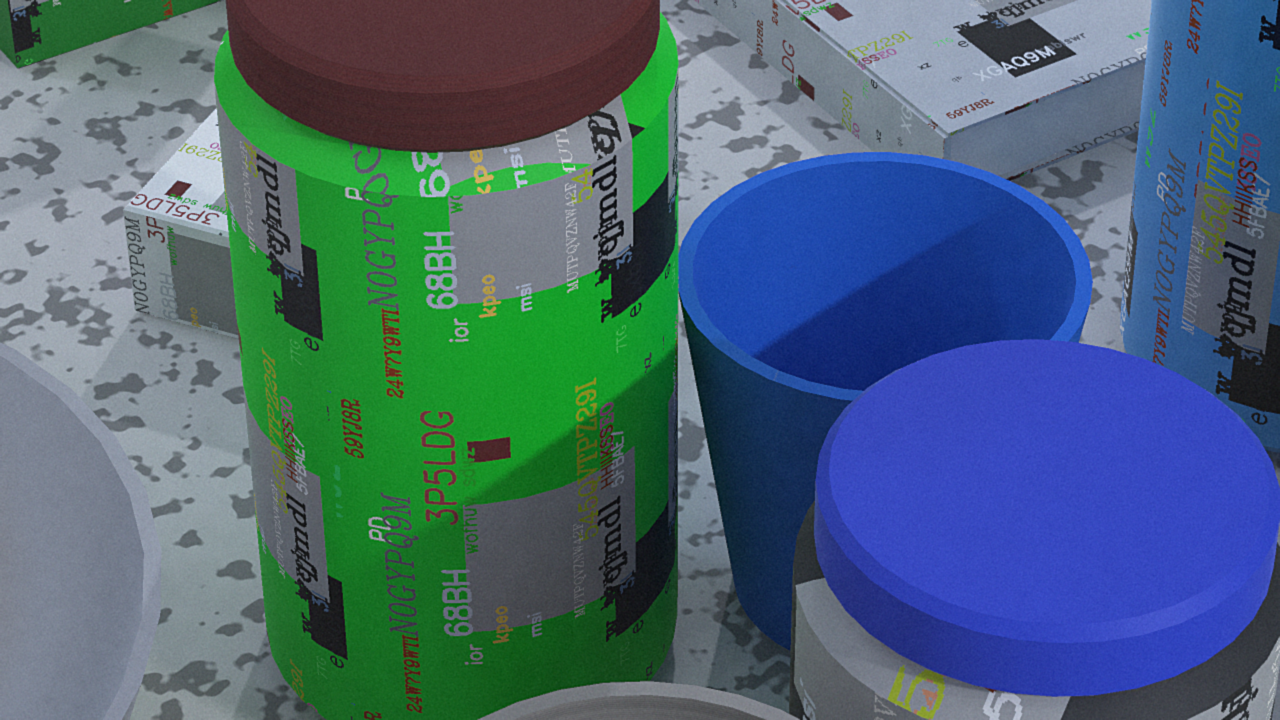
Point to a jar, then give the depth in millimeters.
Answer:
[1037, 546], 547 millimeters

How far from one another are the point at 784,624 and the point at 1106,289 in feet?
0.445

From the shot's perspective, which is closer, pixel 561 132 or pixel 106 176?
pixel 561 132

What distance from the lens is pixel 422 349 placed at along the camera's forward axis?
0.596 metres

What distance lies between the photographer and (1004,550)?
1.794 feet

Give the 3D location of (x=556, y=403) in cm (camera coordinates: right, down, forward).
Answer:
(-1.4, 0.7, 60.9)

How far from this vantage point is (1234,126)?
683mm

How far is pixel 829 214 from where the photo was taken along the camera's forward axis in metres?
0.686

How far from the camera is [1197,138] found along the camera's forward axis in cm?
69.3

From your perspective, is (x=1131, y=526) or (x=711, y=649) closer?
(x=1131, y=526)

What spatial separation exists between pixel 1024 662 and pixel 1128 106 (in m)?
0.303

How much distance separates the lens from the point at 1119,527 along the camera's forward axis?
551mm

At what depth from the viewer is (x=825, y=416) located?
2.068 ft

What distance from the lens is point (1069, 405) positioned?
57.4 cm

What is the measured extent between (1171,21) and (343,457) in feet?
0.618

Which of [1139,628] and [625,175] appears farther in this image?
[625,175]

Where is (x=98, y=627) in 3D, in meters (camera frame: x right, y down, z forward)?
(-0.096, 0.047, 0.632)
